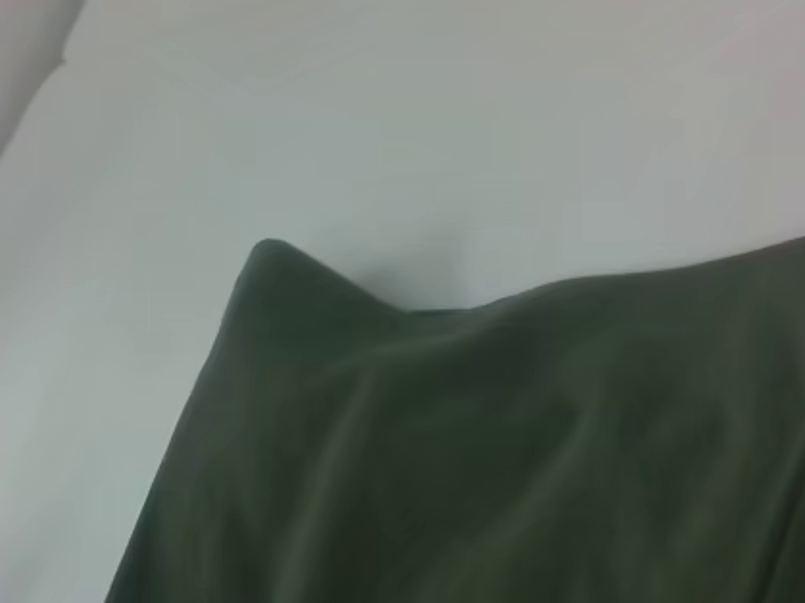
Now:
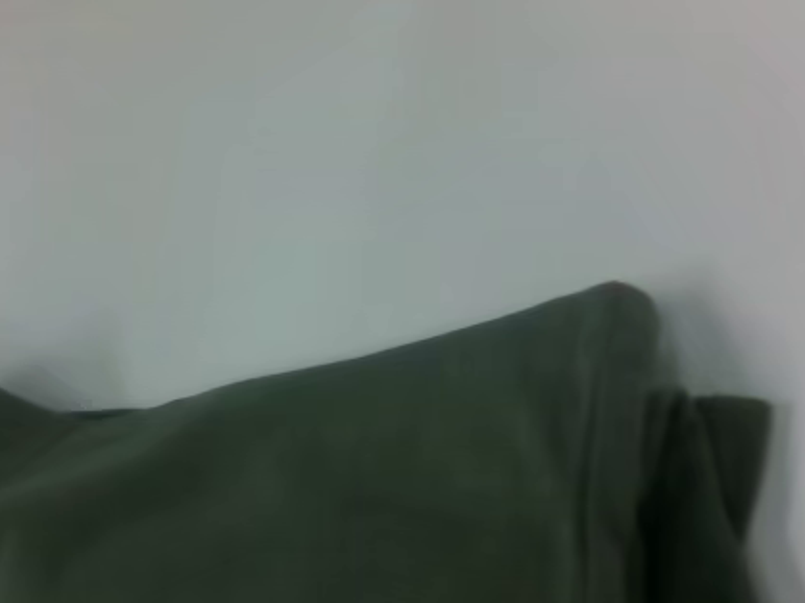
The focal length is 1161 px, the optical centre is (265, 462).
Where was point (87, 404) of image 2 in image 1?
[425, 302]
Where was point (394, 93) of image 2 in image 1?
[748, 28]
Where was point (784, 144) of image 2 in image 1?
out of view
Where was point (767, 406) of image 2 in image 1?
out of view
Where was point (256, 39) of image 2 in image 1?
out of view
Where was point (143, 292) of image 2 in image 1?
[486, 206]
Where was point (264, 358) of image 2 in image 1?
[594, 264]
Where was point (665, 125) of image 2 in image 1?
out of view
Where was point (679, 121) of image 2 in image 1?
out of view
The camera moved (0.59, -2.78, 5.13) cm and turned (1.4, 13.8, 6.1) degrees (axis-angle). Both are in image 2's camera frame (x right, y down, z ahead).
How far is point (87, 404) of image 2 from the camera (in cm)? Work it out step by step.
Same point in image 1: (425, 302)
Lens distortion: small
With the camera's turn undone = (425, 302) rotated by (-1.4, -13.8, -6.1) degrees = (128, 330)
Shift in y = 330 - 404 = -74 px
Pixels from centre = 330 - 462 = -132 px
Depth = (focal length × move down - pixels from centre × move ahead) / shift = (1161 × (-2.78) - (-132) × 5.13) / (-74) = (-3227.58 - (-677.16)) / (-74) = -2550.42 / (-74) = 34.5 cm
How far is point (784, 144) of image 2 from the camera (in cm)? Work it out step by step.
Same point in image 1: out of view, so can't triangulate
Depth ≈ 24.4 cm
